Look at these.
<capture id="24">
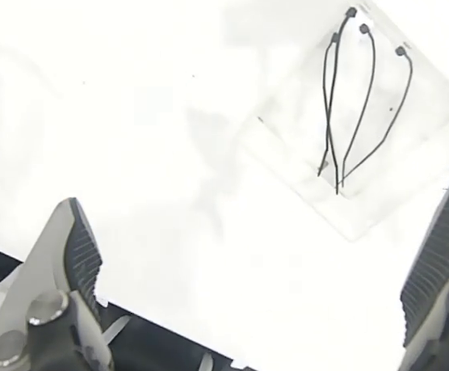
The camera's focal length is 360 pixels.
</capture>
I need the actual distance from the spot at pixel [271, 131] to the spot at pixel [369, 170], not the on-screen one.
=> It's about 6 cm.
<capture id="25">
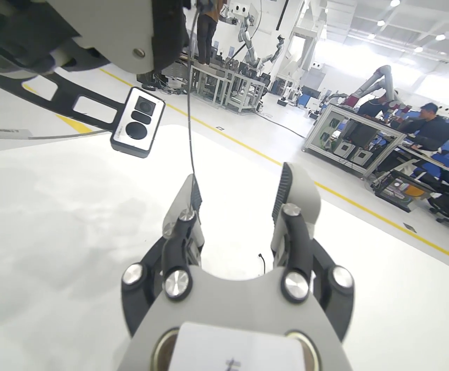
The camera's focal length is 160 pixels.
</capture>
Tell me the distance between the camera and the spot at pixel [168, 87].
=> 348 cm or so.
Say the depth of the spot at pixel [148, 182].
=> 33 cm.
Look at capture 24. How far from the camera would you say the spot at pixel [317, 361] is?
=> I'd say 30 cm.
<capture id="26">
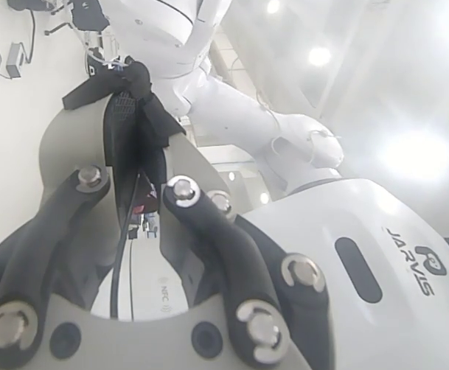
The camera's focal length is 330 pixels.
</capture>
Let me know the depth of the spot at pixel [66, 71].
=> The camera is 348 cm from the spot at pixel [66, 71].
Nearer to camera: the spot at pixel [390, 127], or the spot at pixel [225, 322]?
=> Should be the spot at pixel [225, 322].
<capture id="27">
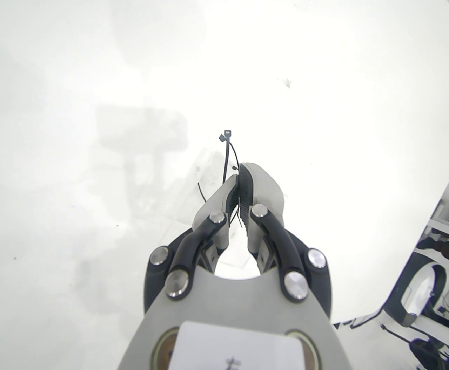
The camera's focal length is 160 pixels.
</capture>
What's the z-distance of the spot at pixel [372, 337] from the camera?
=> Estimated at 206 cm.
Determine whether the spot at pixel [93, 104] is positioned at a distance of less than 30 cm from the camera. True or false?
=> true
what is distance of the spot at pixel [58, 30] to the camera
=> Around 11 cm.
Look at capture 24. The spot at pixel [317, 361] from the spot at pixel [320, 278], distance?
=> Just about 9 cm.
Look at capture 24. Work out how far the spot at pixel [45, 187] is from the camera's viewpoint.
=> I'd estimate 30 cm.
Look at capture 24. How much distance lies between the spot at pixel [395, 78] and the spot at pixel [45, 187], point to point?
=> I get 27 cm.
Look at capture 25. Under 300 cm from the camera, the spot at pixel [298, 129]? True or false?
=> false
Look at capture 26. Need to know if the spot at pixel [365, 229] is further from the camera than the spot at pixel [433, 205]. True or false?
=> false
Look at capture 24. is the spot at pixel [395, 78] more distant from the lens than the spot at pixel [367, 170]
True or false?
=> false
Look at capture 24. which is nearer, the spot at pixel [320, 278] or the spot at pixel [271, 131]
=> the spot at pixel [271, 131]
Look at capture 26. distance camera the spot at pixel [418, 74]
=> I'd estimate 374 cm.
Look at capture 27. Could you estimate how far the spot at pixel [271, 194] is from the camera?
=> Its depth is about 9 cm.
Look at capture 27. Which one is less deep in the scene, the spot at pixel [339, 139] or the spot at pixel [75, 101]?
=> The closer one is the spot at pixel [75, 101].
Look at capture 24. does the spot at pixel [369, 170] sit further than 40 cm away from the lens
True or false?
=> false
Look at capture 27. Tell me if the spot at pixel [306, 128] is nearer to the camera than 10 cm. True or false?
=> false
